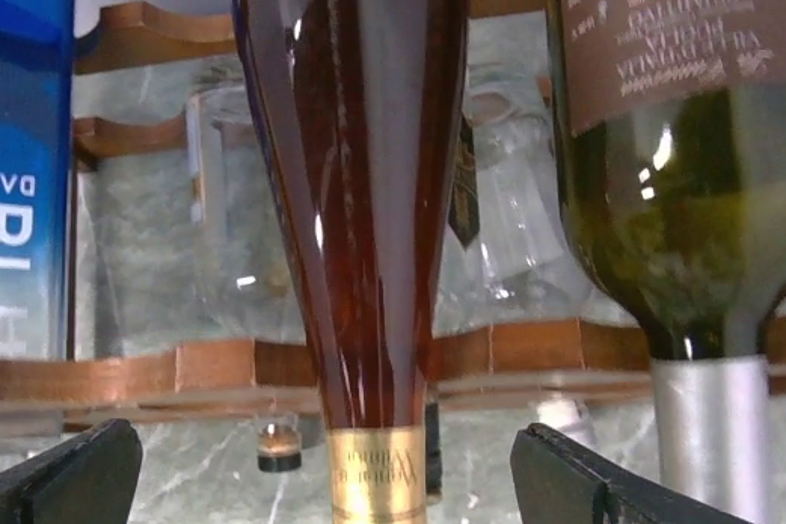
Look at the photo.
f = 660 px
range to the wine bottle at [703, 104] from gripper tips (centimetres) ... 11.8
